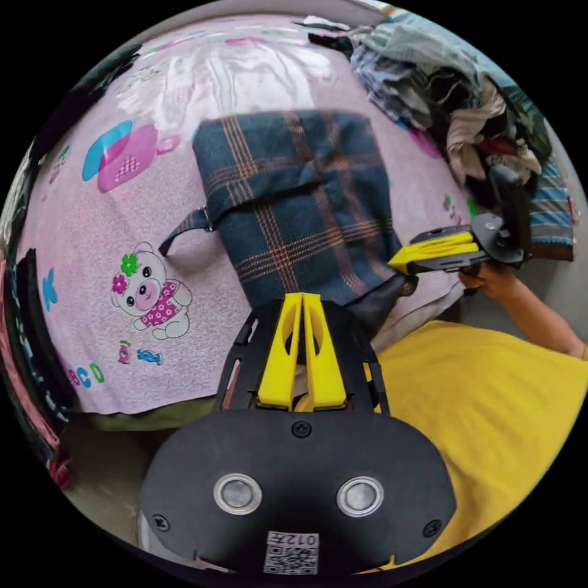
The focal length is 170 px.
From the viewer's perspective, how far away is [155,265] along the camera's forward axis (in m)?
0.235

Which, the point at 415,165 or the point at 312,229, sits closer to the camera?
the point at 312,229

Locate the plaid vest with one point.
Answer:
(294, 202)

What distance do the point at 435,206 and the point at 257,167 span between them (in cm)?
54.2

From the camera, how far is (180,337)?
26.3 cm

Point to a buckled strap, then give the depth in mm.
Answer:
[187,226], 212 mm

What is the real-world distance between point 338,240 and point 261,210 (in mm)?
124

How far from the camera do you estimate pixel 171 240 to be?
0.728 feet

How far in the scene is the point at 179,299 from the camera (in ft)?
0.838

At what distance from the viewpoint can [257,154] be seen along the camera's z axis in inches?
7.50

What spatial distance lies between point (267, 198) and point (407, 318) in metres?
0.413

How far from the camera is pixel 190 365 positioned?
274 mm

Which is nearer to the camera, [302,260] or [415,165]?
[302,260]

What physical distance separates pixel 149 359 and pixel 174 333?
3.49 inches

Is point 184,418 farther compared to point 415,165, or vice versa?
point 415,165

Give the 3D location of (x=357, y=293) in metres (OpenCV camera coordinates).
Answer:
(0.098, -0.009, 0.270)

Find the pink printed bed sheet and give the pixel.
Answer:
(122, 245)

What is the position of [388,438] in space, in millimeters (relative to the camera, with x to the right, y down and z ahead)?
(31, 48, 42)

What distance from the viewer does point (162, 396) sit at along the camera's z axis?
0.262m

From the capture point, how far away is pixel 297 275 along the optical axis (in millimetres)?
241
